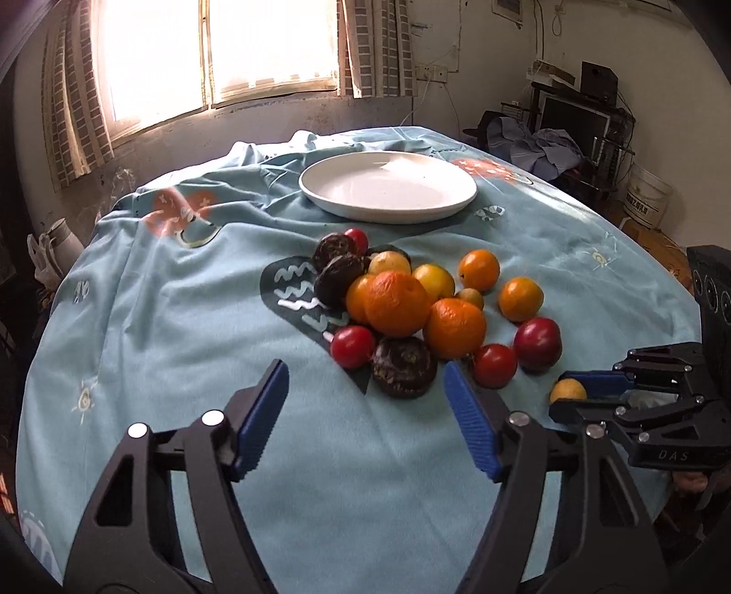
Tell me if the big mandarin at column 397, row 302 would slide into a 100mm opening without touching the sides. Write 1 for yes and 0 for no.
1
Find the distance between the big mandarin at column 397, row 302 and the camera. Measure in millimetres.
170
quick check: the light blue patterned cloth at column 366, row 494 or the small yellow fruit at column 387, row 261 closer to cam?
light blue patterned cloth
